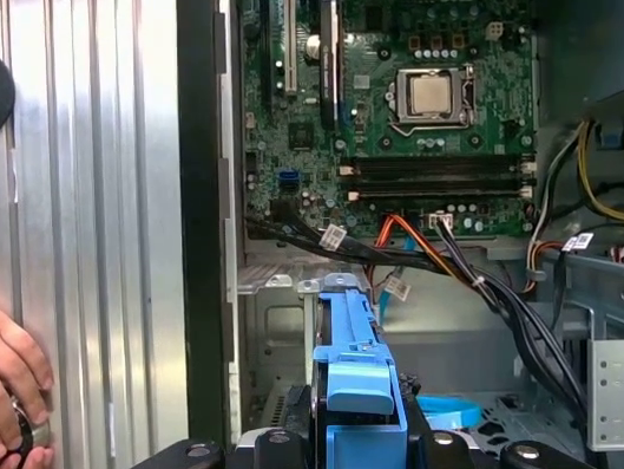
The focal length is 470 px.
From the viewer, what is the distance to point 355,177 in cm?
38.0

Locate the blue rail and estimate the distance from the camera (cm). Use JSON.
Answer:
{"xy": [359, 359], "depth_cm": 14.4}

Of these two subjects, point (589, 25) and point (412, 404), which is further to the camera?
point (589, 25)

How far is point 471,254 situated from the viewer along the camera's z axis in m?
0.399

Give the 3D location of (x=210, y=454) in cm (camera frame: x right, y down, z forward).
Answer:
(-2.2, 4.9, 10.5)

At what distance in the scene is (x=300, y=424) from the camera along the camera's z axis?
0.402ft

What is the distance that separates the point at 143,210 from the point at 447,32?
304mm

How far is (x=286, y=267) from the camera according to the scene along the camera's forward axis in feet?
1.169

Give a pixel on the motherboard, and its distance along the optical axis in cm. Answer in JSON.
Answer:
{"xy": [419, 53], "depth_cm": 37.8}

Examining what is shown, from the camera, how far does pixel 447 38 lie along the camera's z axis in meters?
0.382

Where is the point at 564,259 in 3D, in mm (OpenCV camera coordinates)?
(180, 18, 327)

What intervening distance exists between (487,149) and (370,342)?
0.279 meters

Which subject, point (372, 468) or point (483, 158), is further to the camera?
point (483, 158)

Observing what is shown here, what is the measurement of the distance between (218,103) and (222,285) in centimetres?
9.4

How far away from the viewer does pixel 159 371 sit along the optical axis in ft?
1.391

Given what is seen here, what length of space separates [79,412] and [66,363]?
1.83 inches

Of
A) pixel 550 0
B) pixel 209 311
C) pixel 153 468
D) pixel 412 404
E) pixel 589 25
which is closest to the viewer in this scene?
pixel 153 468

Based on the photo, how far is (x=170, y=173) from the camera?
0.415 m

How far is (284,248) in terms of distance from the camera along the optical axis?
1.323ft
